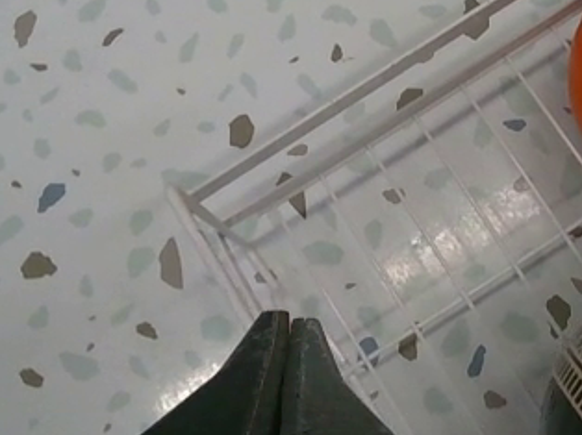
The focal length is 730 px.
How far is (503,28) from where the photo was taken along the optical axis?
38.3cm

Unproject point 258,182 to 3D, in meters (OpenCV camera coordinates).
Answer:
(-0.017, -0.019, 0.386)

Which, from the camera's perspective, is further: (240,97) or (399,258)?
(240,97)

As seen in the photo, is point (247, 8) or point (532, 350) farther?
point (247, 8)

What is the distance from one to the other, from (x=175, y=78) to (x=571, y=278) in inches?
9.30

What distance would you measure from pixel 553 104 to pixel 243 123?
0.164 meters

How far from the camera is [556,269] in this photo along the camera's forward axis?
1.165ft

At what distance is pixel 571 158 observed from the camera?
0.364 meters

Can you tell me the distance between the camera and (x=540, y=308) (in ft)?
1.157

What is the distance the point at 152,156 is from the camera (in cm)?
39.7

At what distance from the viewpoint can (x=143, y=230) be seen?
0.390 meters

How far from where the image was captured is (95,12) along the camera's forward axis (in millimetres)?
419

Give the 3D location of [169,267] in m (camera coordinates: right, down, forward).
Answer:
(-0.063, 0.026, 0.384)

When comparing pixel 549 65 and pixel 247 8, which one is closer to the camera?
pixel 549 65

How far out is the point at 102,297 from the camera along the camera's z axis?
38.6 centimetres

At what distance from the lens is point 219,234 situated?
0.381 meters

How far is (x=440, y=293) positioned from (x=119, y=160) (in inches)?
7.33

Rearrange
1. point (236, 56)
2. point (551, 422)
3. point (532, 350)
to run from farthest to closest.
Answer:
point (236, 56) > point (532, 350) > point (551, 422)

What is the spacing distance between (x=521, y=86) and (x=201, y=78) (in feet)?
0.570

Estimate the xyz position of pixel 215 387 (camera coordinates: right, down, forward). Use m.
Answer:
(-0.011, 0.024, 0.105)

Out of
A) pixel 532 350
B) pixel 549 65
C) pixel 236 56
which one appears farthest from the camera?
pixel 236 56

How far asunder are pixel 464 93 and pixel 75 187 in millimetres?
216

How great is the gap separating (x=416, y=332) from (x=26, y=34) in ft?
0.908
